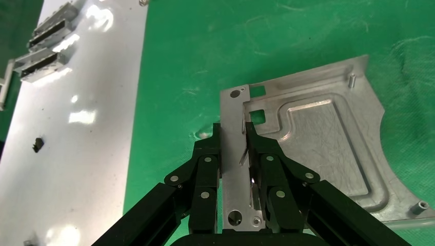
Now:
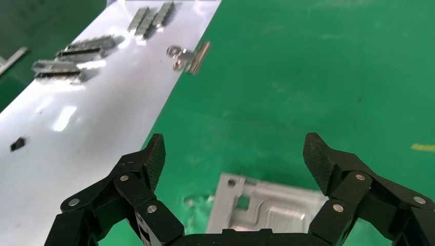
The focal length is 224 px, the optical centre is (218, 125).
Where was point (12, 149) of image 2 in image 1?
[36, 151]
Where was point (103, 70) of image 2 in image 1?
[79, 43]
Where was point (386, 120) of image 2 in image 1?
out of view
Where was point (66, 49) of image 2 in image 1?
[34, 38]
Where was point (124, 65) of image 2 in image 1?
[96, 29]
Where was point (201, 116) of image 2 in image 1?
[186, 40]
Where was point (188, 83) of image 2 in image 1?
[159, 11]
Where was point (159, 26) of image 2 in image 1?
out of view
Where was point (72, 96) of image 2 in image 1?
[63, 82]
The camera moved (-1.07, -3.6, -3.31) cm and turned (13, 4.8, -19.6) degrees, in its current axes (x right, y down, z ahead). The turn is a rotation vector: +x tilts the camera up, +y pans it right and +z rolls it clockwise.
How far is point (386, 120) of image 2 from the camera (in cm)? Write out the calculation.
In image 1: out of view, so can't triangulate
Estimated depth ~ 25.6 cm
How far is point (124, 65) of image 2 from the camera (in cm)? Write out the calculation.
In image 1: (96, 29)
Lens distortion: small
Without the rotation = (96, 29) rotated by (-13, -4.8, 19.6) degrees = (113, 45)
Shift in y = 45 - 65 = -20 px
Pixels from centre = 45 - 125 = -80 px
Depth = (focal length * move down - pixels from centre * move ahead) / shift = (224 * (-3.6) - (-80) * (-3.31)) / (-20) = (-806.4 - 264.8) / (-20) = -1071.2 / (-20) = 53.6 cm
